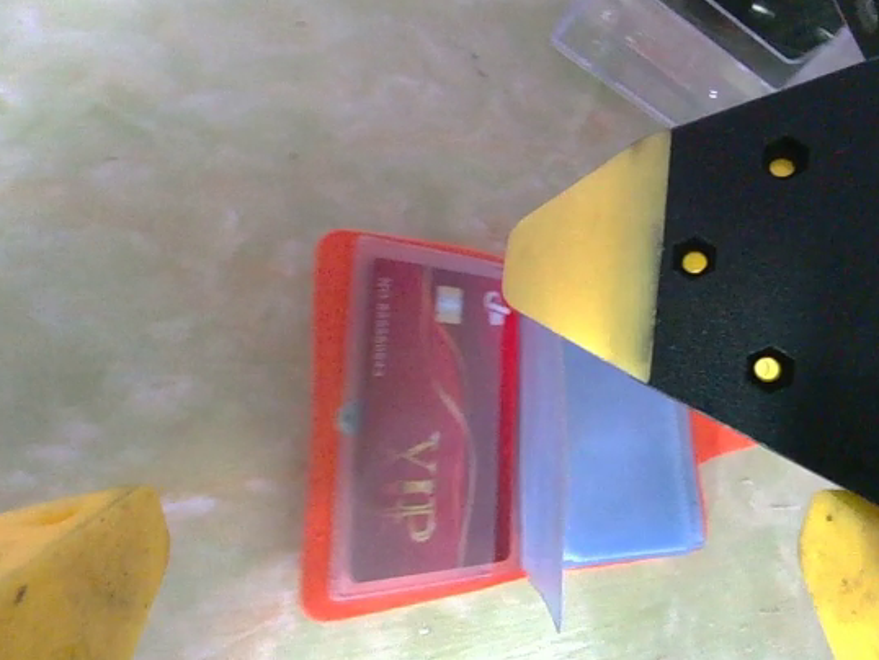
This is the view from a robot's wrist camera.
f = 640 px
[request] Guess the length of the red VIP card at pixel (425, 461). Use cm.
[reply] 8.4cm
